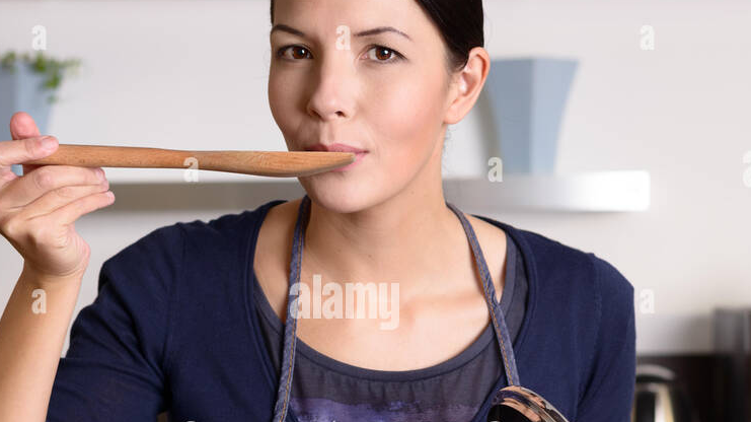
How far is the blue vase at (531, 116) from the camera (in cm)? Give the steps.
Edges: (530, 58), (530, 175)
True span ≈ 23.3 cm
Apparent span = 175 − 58 = 117 px
Focal length ≈ 1340 px
Distance = focal length × true span ÷ apparent span = 1340 × 23.3 ÷ 117 = 266.9 cm
